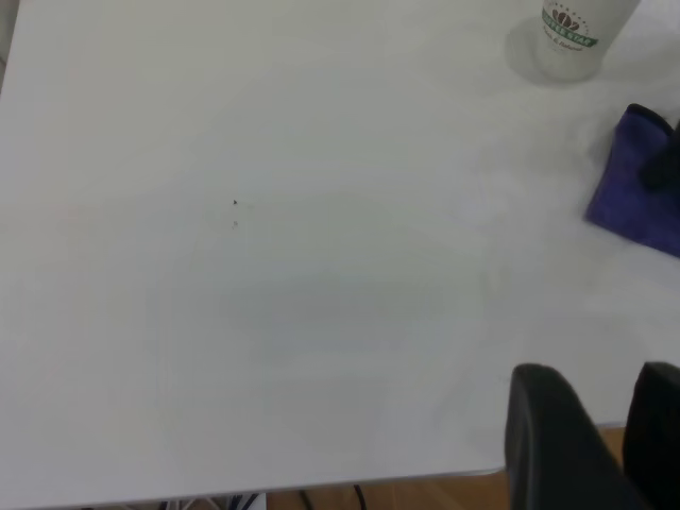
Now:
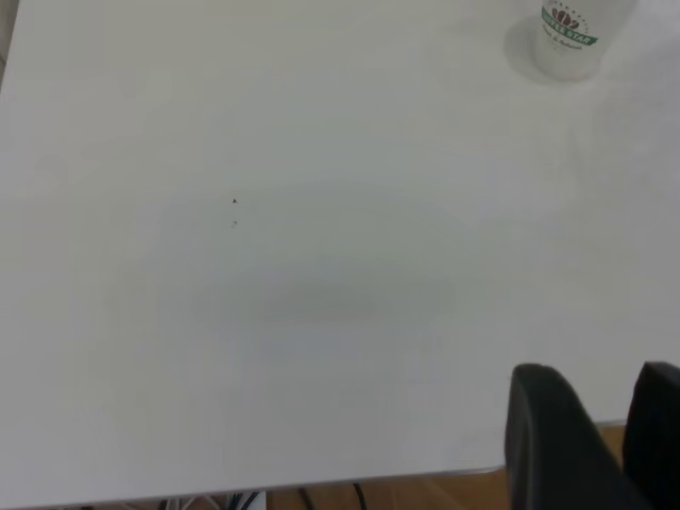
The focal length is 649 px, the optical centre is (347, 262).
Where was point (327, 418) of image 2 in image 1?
[329, 419]
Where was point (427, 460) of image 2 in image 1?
[428, 462]
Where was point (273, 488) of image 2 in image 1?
[275, 489]
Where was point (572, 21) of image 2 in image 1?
[572, 23]
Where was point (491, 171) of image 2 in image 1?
[491, 173]
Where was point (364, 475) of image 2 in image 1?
[366, 477]
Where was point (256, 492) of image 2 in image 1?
[256, 493]
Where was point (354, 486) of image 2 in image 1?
[354, 487]
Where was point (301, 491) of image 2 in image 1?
[301, 492]
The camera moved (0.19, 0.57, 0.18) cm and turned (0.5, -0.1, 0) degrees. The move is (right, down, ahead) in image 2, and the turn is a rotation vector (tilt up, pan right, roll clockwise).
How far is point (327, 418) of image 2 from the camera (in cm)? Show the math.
Match in image 1: (329, 419)
Lens distortion: small
Without the rotation = (329, 419) rotated by (-0.5, 0.1, 0) degrees = (330, 425)
Parallax in y = 425 - 418 = 7 px, too small to triangulate
Depth by eye ≈ 46.7 cm
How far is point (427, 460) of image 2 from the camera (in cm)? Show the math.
Match in image 1: (428, 462)
Lens distortion: small
Without the rotation = (428, 462) rotated by (-0.5, 0.1, 0) degrees = (429, 468)
Parallax in y = 468 - 460 = 8 px, too small to triangulate
Depth by eye ≈ 45.3 cm
